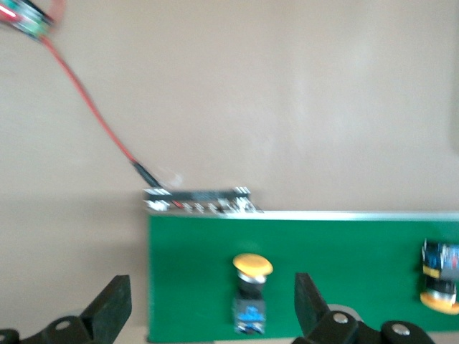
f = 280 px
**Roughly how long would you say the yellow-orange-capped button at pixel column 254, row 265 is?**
42 mm

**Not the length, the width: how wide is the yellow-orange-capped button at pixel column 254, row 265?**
26 mm

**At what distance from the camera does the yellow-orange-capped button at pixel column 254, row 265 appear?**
312 mm

